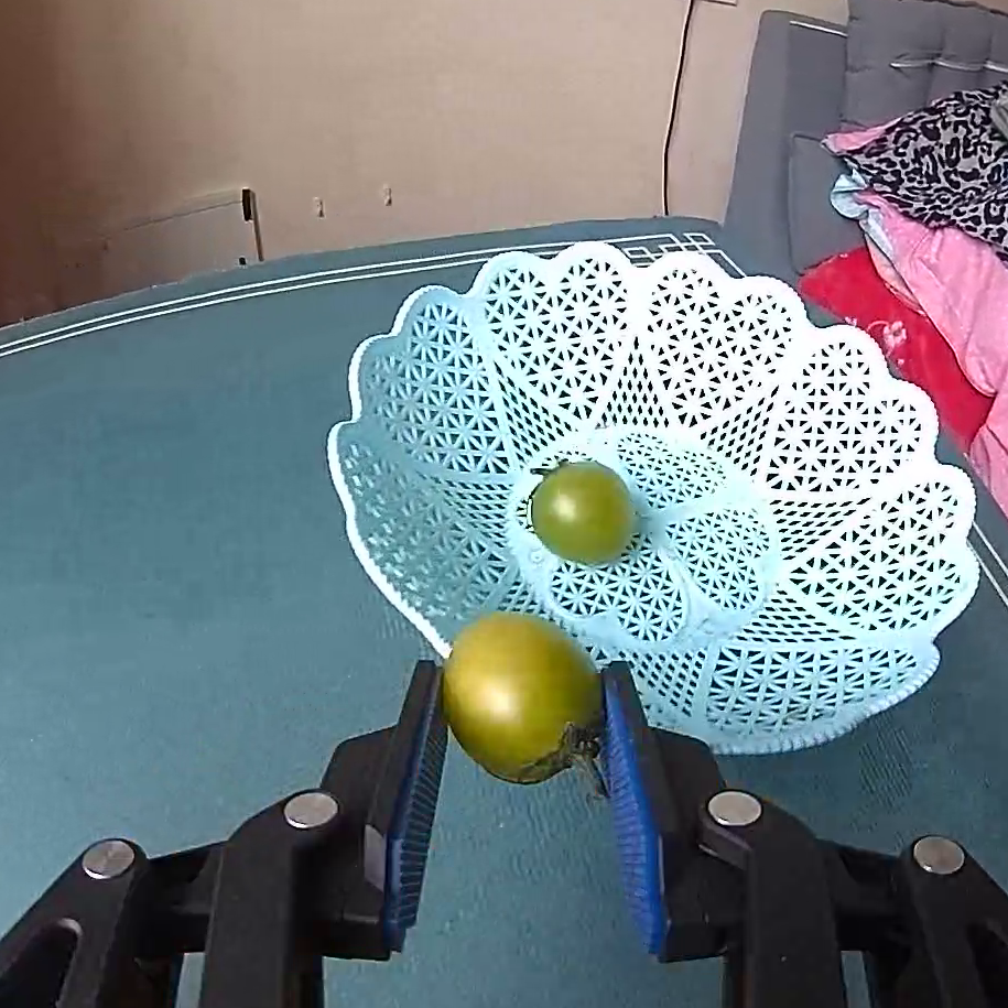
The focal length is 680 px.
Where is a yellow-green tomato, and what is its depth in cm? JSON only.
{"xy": [521, 689], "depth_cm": 10.7}
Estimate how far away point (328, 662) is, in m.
0.213
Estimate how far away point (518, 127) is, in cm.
124.8
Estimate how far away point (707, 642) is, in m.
0.217
